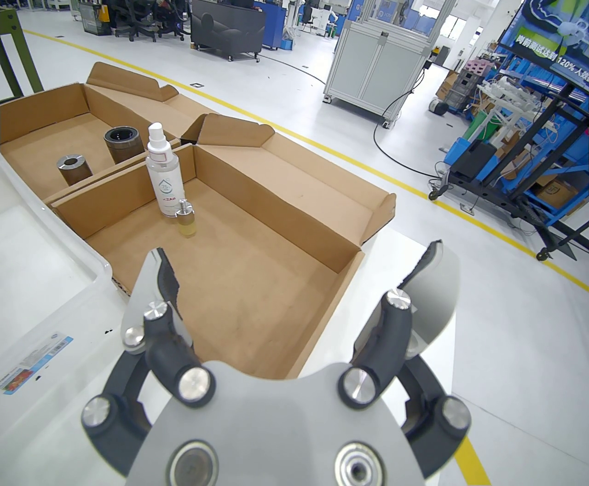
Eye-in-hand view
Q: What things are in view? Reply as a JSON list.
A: ["open boxes", "white bottle", "dark metal cylinders", "gripper", "sofa", "grey cabinet", "screen on a stand", "yellow floor line"]
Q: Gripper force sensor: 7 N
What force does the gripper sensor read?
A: The gripper force sensor reads 7 N.
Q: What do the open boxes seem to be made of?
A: They seem to be made of brown cardboard.
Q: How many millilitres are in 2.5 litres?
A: There are 2500 millilitres in 2.5 litres.
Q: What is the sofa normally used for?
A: Sitting on
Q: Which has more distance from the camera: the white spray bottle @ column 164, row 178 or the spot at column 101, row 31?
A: The spot at column 101, row 31.
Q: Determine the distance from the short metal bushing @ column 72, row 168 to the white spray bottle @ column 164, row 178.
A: ~0.15 metres.
